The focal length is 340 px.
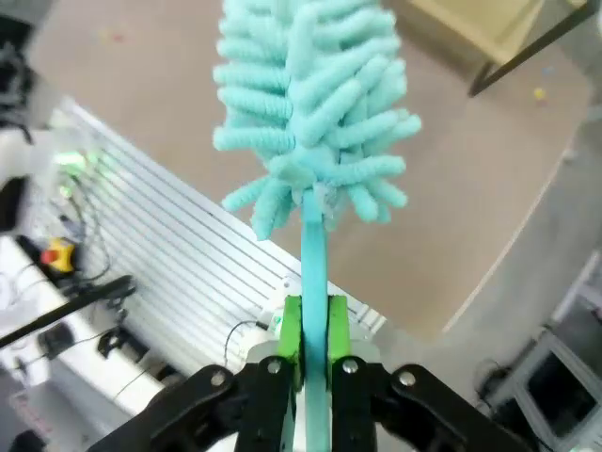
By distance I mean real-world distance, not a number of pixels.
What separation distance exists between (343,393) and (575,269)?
1.71m

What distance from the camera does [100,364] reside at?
780 millimetres

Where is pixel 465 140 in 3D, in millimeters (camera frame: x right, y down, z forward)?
(264, -149, 492)

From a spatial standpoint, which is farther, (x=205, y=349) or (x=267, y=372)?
(x=205, y=349)

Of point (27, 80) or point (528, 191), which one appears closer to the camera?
point (528, 191)

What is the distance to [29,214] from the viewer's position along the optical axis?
876 mm

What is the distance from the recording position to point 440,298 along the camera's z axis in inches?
21.48

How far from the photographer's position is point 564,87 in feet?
1.42

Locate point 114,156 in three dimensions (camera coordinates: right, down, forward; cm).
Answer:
(-47.9, -19.5, 76.6)

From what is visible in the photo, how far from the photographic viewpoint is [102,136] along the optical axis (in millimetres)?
762

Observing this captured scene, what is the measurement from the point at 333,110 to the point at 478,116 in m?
0.50

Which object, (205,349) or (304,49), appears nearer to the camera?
(304,49)

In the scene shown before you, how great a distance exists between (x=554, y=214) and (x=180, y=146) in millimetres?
1475

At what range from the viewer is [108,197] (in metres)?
0.79

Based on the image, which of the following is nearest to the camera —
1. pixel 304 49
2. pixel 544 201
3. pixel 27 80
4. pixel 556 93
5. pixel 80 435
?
pixel 304 49

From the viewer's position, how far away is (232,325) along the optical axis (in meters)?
0.79

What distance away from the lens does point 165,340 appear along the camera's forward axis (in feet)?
2.74

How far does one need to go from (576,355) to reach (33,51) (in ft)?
7.20

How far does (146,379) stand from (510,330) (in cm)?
149.1

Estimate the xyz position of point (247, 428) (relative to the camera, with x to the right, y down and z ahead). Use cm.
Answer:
(-1.4, 5.1, 7.7)

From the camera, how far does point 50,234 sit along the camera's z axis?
2.795 ft

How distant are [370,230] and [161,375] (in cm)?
69.6

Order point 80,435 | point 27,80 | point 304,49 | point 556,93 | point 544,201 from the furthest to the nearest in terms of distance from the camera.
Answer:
point 27,80, point 544,201, point 80,435, point 556,93, point 304,49
